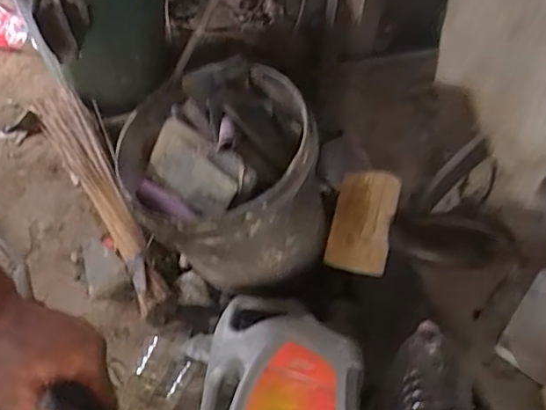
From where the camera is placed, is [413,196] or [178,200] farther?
[413,196]

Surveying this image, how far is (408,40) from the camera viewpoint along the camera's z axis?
0.96 meters

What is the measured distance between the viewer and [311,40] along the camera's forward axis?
1.14m

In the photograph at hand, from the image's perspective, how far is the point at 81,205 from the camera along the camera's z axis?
97.7 cm

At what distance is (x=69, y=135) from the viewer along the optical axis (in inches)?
40.76

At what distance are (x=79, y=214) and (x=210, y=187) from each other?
38.8cm

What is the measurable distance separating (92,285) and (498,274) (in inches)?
23.15

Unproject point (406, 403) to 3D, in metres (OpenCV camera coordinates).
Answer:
(0.144, 0.215, 0.642)

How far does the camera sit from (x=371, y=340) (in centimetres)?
77.3

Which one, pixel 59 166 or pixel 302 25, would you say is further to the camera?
pixel 302 25

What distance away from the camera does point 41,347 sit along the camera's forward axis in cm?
43.7

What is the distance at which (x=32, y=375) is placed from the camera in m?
0.43

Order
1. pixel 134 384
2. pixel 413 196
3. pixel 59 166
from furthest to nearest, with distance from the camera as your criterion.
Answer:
pixel 59 166 > pixel 413 196 > pixel 134 384

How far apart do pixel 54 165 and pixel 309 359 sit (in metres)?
0.62

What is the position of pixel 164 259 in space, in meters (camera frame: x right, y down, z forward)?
(-0.179, 0.090, 0.918)

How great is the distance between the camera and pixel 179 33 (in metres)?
1.27

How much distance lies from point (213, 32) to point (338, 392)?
909 millimetres

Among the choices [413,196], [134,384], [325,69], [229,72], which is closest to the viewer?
[229,72]

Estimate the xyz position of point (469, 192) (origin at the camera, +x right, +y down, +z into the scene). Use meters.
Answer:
(0.279, -0.020, 0.823)

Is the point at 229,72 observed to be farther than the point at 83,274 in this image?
No

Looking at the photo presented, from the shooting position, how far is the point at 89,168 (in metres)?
0.97

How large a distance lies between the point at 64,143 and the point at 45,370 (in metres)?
0.68

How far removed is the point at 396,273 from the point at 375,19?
42.8 cm
